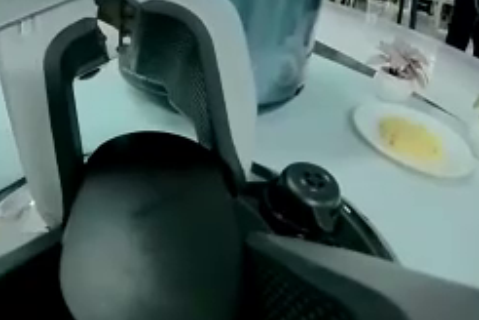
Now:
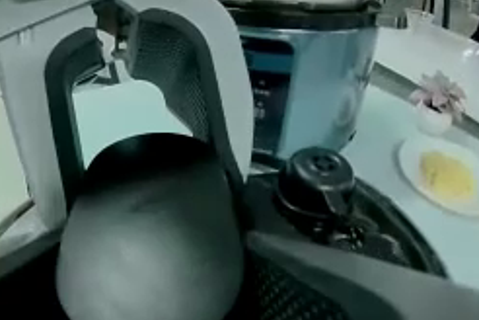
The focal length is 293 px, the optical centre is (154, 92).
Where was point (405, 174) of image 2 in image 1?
[362, 133]
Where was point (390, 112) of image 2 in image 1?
[344, 82]
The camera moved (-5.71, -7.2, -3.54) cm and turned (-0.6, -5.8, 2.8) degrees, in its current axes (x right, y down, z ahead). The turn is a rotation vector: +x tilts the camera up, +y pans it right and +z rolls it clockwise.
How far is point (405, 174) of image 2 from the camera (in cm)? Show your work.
Match in image 1: (362, 133)
Lens distortion: too large to triangulate
Depth ≈ 29.9 cm
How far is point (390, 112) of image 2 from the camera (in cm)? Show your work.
Match in image 1: (344, 82)
Lens distortion: too large to triangulate
Depth ≈ 43.2 cm
